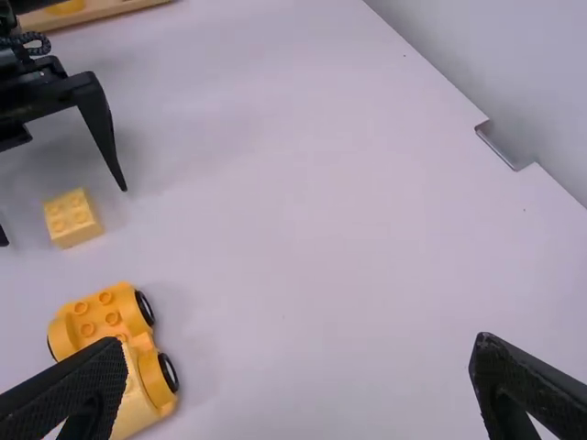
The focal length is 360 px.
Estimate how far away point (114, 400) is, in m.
0.090
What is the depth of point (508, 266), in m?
0.311
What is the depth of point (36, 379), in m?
0.070
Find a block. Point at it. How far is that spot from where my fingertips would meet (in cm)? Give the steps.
Where the fingertips would meet: pixel (297, 356), depth ~ 9.5 cm
Block: pixel (71, 219), depth ~ 27.5 cm
Forward = object depth - fingertip depth = 27.5 - 9.5 = 18.0 cm
Right of the fingertips ~ -17.2 cm
Down from the fingertips ~ -3.8 cm
Total distance = sqrt(forward**2 + right**2 + down**2) = sqrt(18.0**2 + (-17.2)**2 + (-3.8)**2) = 25.2 cm
